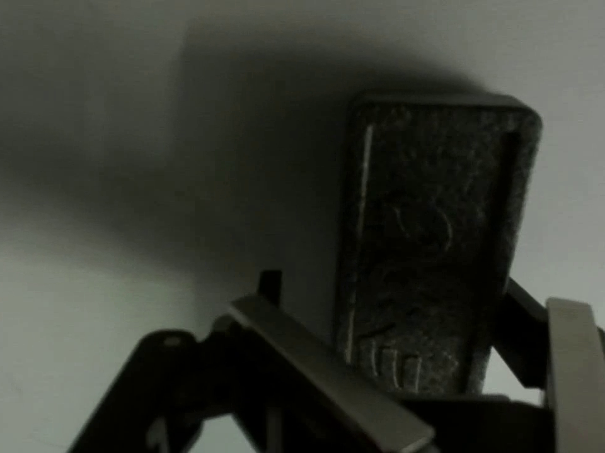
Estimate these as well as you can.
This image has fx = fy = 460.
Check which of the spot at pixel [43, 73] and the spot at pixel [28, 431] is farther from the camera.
The spot at pixel [28, 431], I'd say.
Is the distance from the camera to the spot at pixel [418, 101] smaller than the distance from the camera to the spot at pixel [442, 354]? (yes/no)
Yes
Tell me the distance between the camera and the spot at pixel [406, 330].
Roughly 142 mm.
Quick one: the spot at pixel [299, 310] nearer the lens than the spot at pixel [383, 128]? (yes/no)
No
